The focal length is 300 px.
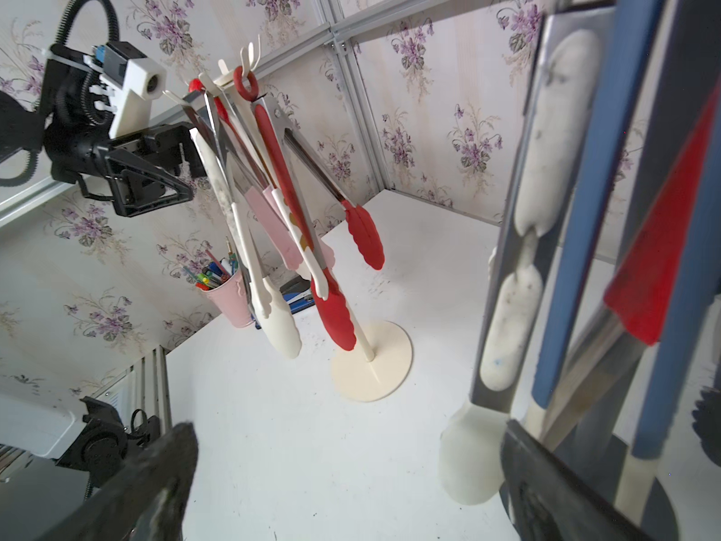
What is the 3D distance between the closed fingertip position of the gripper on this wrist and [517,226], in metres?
0.09

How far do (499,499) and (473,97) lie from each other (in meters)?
0.57

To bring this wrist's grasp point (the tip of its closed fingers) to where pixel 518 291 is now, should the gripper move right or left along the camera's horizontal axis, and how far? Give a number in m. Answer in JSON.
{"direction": "right", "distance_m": 0.063}

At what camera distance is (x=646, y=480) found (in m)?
0.11

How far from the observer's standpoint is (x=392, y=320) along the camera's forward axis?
544 mm

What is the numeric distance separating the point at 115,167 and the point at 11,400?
0.29m

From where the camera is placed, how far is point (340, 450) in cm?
41.6

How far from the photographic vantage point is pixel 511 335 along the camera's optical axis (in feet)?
0.40

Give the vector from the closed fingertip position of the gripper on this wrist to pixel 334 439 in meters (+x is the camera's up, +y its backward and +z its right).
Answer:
(-0.172, -0.334, -0.033)

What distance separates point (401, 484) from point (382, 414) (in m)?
0.08

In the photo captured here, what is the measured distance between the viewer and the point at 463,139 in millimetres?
633

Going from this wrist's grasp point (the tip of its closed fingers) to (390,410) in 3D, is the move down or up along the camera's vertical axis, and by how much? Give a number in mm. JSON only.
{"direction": "down", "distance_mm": 134}

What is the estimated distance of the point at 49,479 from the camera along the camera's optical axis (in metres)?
0.55

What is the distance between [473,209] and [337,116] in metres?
0.41

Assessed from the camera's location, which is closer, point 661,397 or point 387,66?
point 661,397

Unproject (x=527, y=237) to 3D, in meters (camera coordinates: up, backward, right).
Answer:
(0.010, -0.107, 0.056)

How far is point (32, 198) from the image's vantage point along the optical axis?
19.78 inches

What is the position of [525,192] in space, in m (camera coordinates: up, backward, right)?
(0.024, -0.101, 0.053)

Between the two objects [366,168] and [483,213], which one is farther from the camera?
[366,168]

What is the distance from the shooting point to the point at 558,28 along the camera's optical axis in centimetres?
8.2

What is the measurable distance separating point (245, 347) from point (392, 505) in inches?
15.62

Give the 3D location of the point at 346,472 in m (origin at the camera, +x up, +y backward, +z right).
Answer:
(-0.244, -0.396, -0.019)

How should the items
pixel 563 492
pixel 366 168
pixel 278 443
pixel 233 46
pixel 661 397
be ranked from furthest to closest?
pixel 366 168 > pixel 233 46 > pixel 278 443 > pixel 661 397 > pixel 563 492

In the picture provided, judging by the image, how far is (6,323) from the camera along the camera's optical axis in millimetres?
557

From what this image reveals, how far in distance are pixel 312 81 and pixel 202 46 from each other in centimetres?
24.3

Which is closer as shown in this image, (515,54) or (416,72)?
(515,54)

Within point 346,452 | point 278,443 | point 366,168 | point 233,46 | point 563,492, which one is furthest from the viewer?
point 366,168
